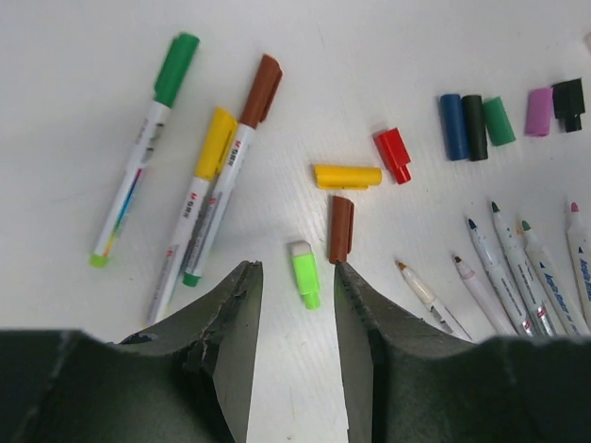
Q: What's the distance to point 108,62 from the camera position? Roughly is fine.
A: The estimated depth of point 108,62 from the camera is 21 cm.
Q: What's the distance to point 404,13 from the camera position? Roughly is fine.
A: The estimated depth of point 404,13 from the camera is 23 cm.
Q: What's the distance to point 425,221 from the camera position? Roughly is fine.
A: The estimated depth of point 425,221 from the camera is 24 cm.
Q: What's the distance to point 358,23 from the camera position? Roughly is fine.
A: The estimated depth of point 358,23 from the camera is 23 cm.
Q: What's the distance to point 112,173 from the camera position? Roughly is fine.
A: The estimated depth of point 112,173 from the camera is 21 cm.
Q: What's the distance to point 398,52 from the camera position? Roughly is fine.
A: The estimated depth of point 398,52 from the camera is 23 cm.
